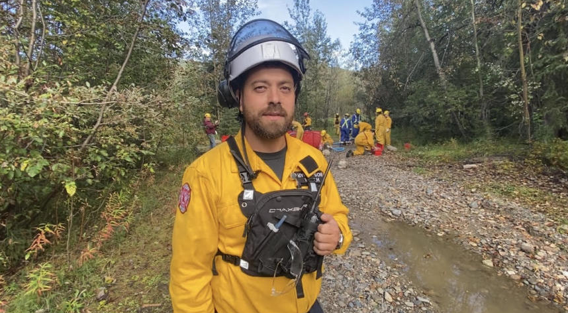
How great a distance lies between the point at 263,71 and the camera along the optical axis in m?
1.53

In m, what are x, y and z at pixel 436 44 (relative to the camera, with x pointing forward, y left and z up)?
(15.19, -8.98, 6.58)

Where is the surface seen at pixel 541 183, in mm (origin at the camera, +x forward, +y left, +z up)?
(7040, -6923, -715)

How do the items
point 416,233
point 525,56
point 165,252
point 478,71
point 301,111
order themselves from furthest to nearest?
point 301,111 → point 478,71 → point 525,56 → point 416,233 → point 165,252

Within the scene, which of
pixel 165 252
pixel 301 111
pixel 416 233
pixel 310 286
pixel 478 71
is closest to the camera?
pixel 310 286

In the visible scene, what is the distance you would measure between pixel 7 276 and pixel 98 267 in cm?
110

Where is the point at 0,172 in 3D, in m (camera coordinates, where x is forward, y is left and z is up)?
(2.81, 3.01, -0.17)

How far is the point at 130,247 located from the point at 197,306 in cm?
415

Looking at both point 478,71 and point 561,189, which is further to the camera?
point 478,71

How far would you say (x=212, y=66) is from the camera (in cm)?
1909

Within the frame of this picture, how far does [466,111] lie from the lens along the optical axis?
43.3 feet

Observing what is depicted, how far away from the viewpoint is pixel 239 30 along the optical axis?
1.74m

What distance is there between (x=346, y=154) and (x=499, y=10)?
326 inches

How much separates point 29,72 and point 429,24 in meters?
18.7

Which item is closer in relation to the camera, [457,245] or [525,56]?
[457,245]

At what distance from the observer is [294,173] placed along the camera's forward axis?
1.60m

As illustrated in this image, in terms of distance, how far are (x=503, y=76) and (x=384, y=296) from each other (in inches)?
418

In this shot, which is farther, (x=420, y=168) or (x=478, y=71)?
(x=478, y=71)

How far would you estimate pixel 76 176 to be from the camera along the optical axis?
12.0ft

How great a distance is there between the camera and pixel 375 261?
4.60 metres

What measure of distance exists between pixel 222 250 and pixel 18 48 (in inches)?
170

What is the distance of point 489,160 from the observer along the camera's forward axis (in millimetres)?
9517

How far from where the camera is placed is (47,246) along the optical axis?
14.3 ft
